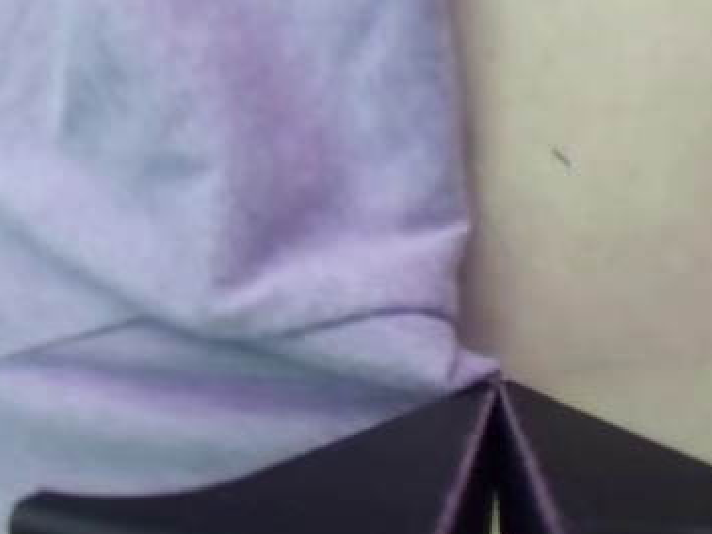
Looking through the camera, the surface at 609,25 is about 0.105 metres away.
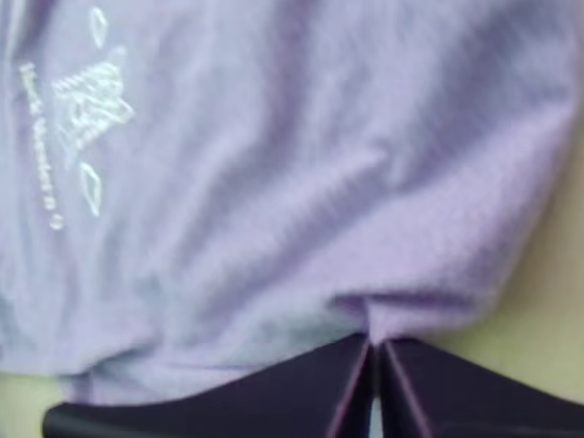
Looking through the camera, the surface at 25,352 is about 0.263 metres away.
